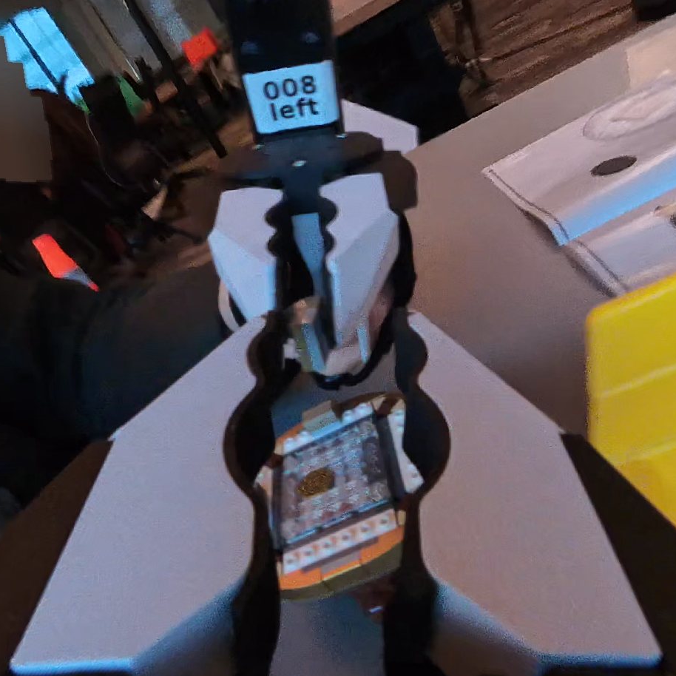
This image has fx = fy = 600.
From where this photo was taken, how far away is the grey table at (483, 256)? Report lengths in mm. Reply in plain English.
It's roughly 434 millimetres from the lens.
Do you think pixel (449, 442) or pixel (442, 140) is closer to the camera? Reply in plain English.
That would be pixel (449, 442).
How far from the camera would you say pixel (505, 281) is? Report lengths in mm. Reply in plain English.
It's about 393 millimetres away.
Give the depth of pixel (142, 205) relative to the camera. Report lengths in mm. Reply in plain English.
Approximately 3769 millimetres.
Which is closest to the camera between pixel (432, 631) and pixel (140, 179)? Reply in plain English.
The nearer one is pixel (432, 631).
Pixel (38, 552) is how far from the camera? Report lengths in mm. Reply in plain English.
It's about 74 millimetres away.
Tell me the distance between pixel (140, 179) and pixel (505, 281). Report lengths in mm. Reply in plain English.
approx 3572 millimetres
How far off is the grey table at (483, 256) from pixel (449, 442)? Report lengths in mm. Reply in plain English.
Roughly 360 millimetres in a straight line.
